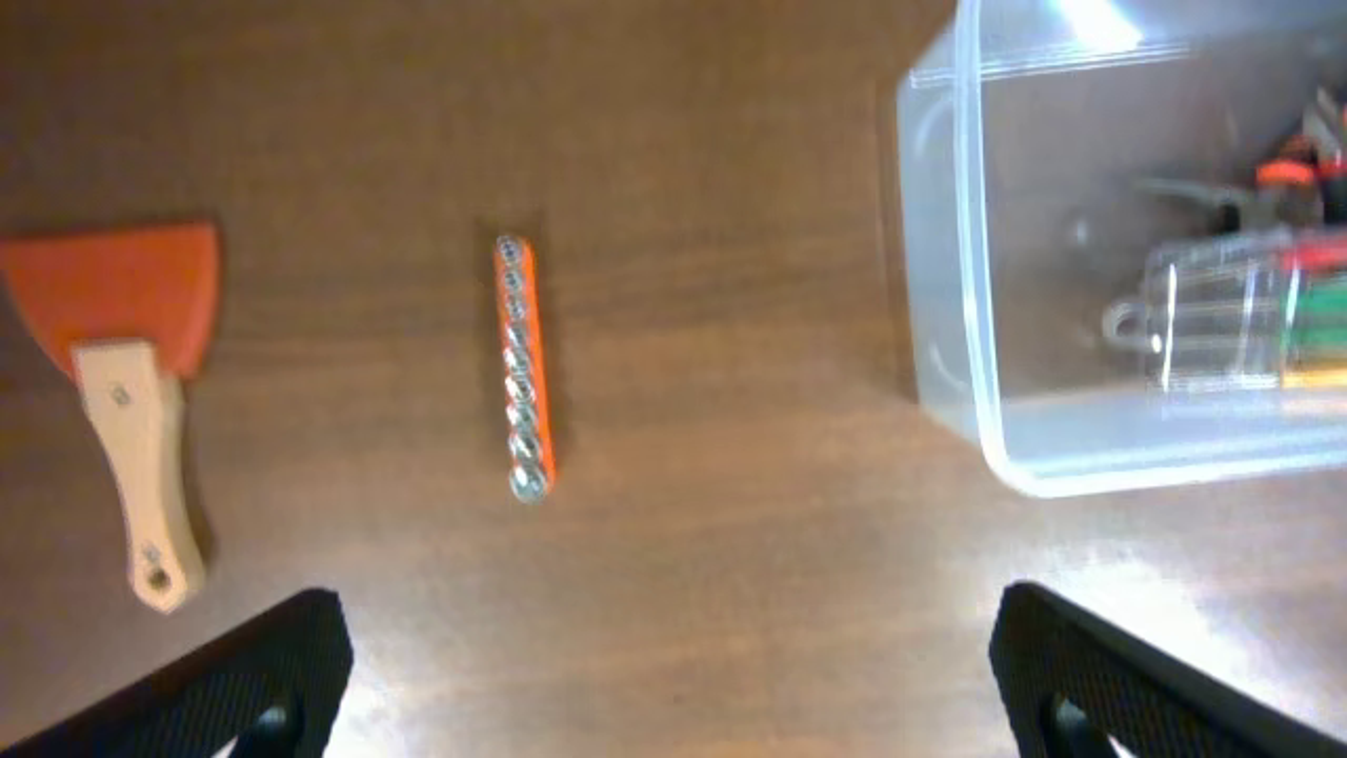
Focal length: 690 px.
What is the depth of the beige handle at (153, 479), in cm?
32.2
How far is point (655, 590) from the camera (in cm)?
34.4
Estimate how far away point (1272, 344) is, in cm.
30.5
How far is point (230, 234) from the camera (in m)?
0.320
